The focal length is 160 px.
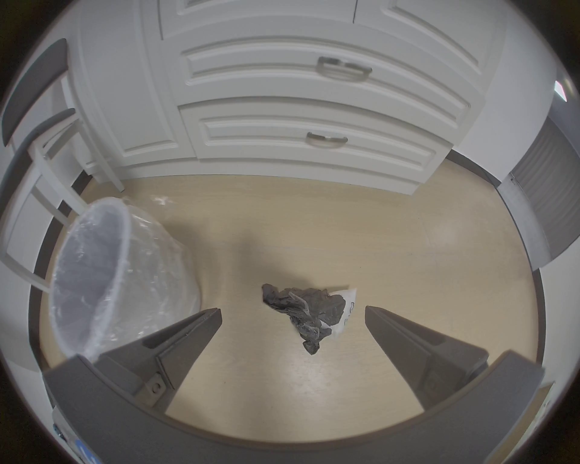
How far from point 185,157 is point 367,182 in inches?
24.98

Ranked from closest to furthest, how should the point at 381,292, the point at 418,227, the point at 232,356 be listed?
the point at 232,356
the point at 381,292
the point at 418,227

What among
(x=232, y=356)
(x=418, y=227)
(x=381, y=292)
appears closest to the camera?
(x=232, y=356)

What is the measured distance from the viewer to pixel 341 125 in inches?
13.28

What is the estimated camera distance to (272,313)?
1.024 ft

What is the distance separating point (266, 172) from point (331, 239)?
30.7 cm

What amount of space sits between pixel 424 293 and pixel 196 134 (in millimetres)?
797

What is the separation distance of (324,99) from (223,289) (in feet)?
1.587

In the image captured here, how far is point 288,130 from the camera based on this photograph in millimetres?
364

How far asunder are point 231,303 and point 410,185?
0.689 metres

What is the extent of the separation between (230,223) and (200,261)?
131mm

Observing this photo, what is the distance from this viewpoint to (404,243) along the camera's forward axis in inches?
16.46

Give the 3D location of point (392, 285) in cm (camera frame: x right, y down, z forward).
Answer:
(27.0, 13.7, 35.2)

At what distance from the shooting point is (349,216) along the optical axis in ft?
1.490

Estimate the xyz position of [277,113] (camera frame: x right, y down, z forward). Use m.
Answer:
(-0.029, -0.289, 0.324)

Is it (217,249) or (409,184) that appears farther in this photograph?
(409,184)

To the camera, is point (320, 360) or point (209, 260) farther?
point (209, 260)

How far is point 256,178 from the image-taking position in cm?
51.5

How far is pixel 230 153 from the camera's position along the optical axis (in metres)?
0.432

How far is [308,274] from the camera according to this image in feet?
1.182

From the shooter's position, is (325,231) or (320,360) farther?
(325,231)

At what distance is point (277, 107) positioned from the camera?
31.0 cm

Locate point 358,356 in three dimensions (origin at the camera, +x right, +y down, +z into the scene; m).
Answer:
(0.149, 0.270, 0.267)
